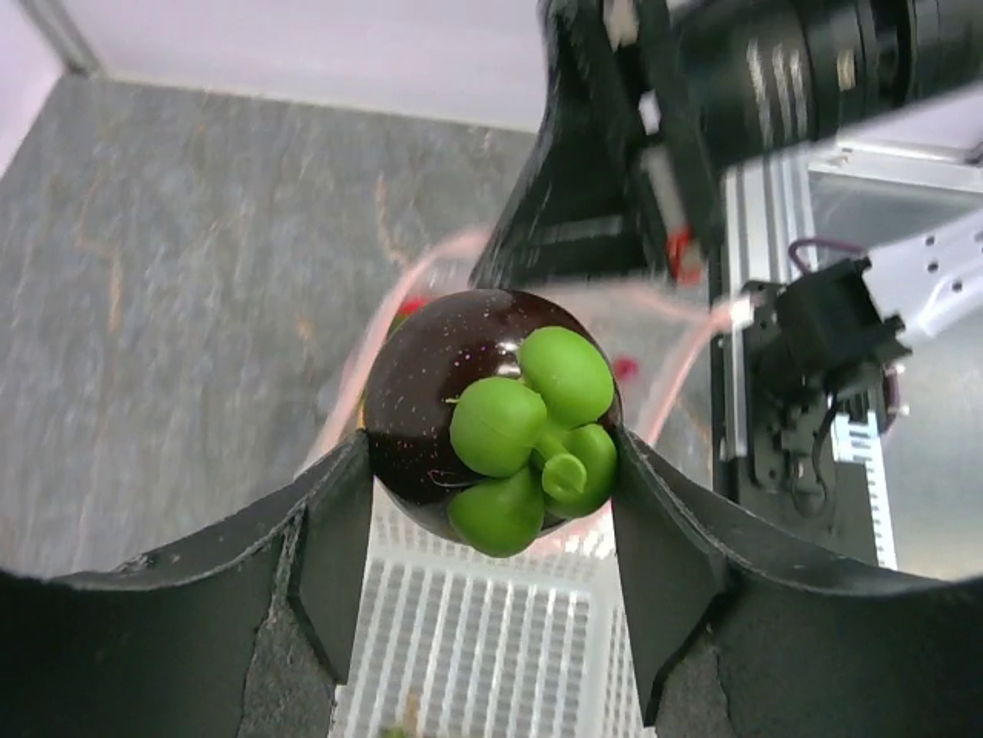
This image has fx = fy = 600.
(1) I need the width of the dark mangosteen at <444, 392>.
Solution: I'd put it at 59 mm.
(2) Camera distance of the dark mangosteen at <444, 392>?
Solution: I'd say 131 mm.
